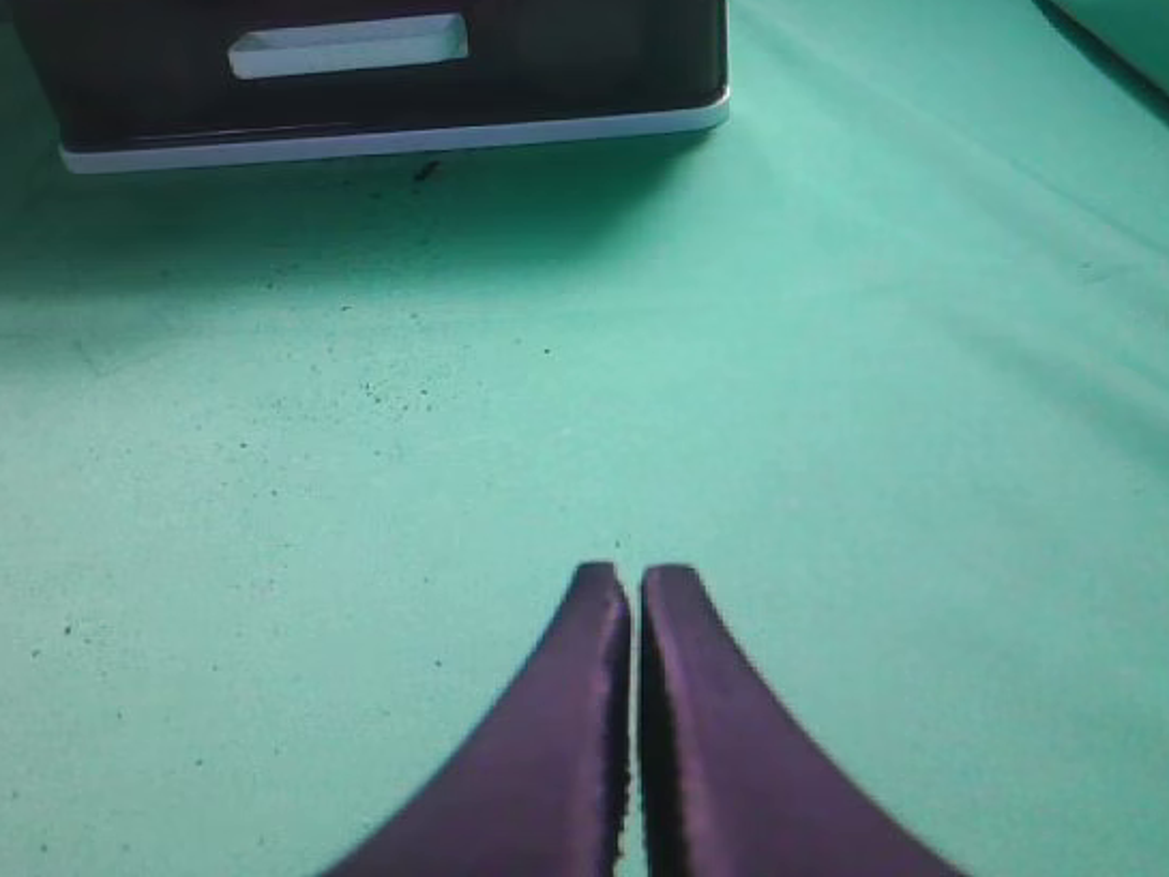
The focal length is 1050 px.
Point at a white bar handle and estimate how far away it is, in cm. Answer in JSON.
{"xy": [419, 39], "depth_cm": 45.2}
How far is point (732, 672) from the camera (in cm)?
9.0
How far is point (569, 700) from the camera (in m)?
0.085
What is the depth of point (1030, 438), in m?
0.321
